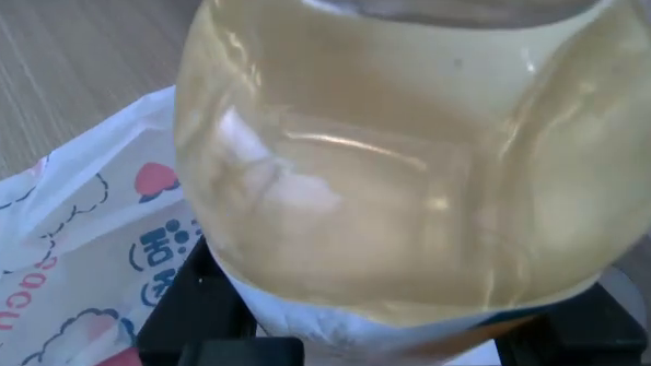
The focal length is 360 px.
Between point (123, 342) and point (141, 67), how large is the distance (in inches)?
9.31

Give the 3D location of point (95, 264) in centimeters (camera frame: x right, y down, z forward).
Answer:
(-14.9, 5.3, 23.4)

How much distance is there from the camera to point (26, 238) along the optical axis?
20.6 centimetres

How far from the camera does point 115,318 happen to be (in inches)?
9.03

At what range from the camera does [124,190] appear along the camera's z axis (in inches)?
9.38

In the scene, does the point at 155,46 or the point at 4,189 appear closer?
the point at 4,189

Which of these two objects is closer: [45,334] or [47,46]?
[45,334]

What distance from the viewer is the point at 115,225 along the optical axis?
238mm

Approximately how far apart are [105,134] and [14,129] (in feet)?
0.419

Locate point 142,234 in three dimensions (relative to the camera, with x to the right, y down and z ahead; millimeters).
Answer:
(-125, 35, 246)

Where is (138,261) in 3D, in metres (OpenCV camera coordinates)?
(-0.126, 0.053, 0.242)

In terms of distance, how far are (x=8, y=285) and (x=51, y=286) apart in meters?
0.021

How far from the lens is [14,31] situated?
13.32 inches

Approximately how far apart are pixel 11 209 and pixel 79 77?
0.550 feet

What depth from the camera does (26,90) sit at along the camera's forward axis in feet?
1.013

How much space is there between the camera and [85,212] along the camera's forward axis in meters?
0.226

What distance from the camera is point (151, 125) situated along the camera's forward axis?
240 millimetres

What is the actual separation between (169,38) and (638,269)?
460 mm

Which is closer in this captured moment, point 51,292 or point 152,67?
point 51,292

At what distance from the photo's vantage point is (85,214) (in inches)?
8.90

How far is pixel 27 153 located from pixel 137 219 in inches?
4.71
